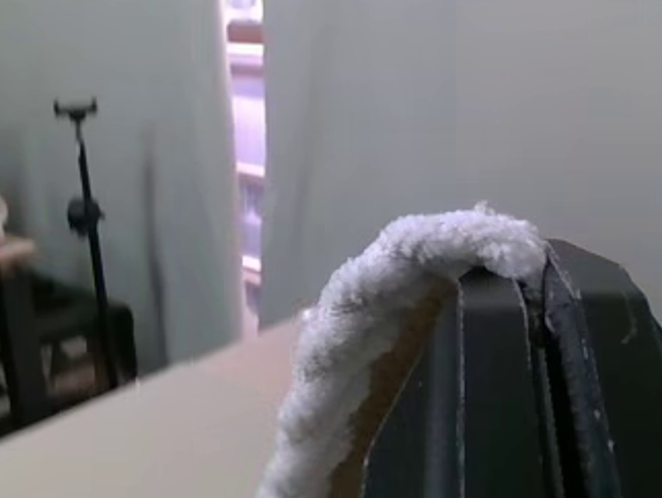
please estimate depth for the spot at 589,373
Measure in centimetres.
7 cm

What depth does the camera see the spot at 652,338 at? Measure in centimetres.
7 cm

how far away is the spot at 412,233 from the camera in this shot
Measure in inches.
3 in

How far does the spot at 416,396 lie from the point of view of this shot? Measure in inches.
3 in

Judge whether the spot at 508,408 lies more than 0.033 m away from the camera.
yes

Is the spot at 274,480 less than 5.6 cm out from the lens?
no

